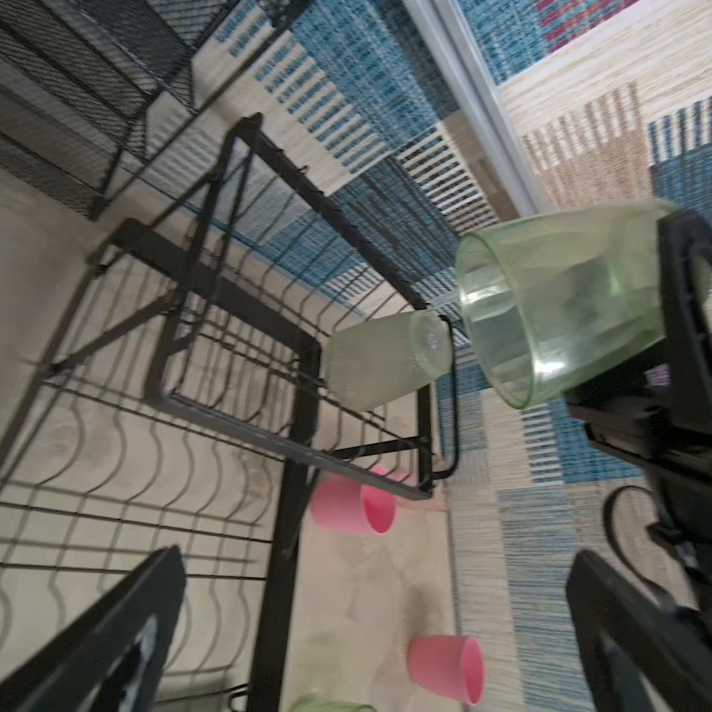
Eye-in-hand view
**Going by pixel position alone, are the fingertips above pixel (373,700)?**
Yes.

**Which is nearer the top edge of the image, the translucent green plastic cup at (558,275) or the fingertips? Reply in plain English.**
The translucent green plastic cup at (558,275) is closer to the top edge than the fingertips.

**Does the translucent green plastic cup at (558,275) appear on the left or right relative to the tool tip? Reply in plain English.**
Hmm, right.

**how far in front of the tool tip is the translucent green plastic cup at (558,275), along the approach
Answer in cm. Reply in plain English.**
About 9.9 centimetres, forward only.

